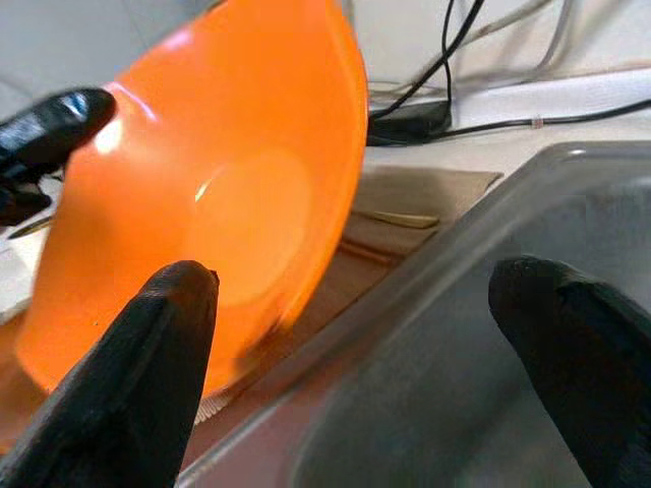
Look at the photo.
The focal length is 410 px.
**Which object lies further away from the lens, the spot at <617, 433> or the spot at <112, 235>?**
the spot at <112, 235>

**Give the range difference of the spot at <175, 173> relative to the spot at <323, 428>.**
29 millimetres

**Depth of the spot at <566, 439> from the viewer?**
76 millimetres

**Find the distance between the spot at <298, 229> and the camera.**
162 millimetres

**camera to the spot at <145, 100> distance pls**
214 millimetres

**From the spot at <145, 100>, how far is the spot at <323, 428>?**
187 millimetres

**Any idea how far the spot at <112, 235> is from the spot at <566, 439>?**
217 millimetres

